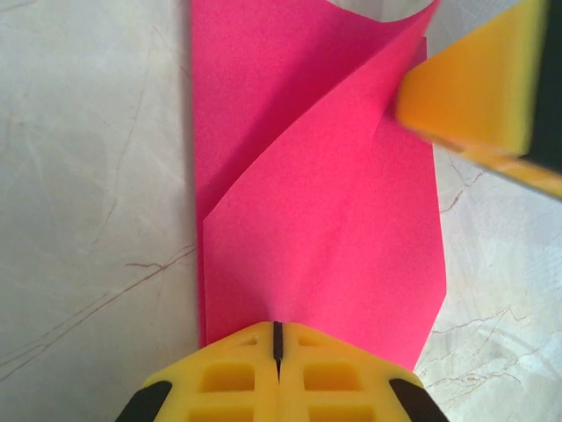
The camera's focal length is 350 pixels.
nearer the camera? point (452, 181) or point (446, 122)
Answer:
point (446, 122)
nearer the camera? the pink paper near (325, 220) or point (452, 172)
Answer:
the pink paper near (325, 220)
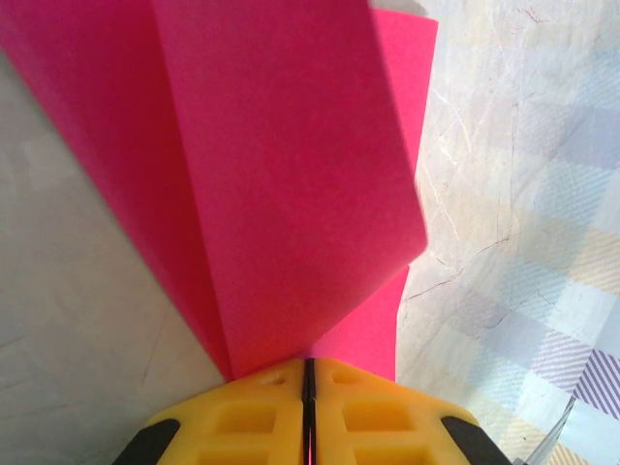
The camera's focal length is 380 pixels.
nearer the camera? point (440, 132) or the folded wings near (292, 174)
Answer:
the folded wings near (292, 174)
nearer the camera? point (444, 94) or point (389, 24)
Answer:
point (389, 24)
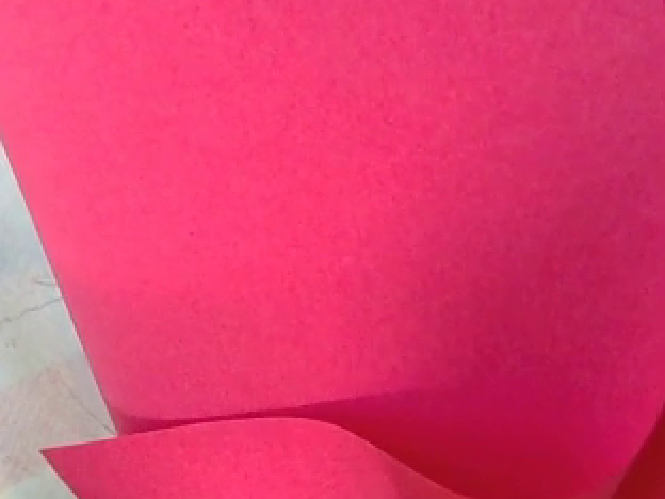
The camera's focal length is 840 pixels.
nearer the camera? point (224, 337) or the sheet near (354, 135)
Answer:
the sheet near (354, 135)
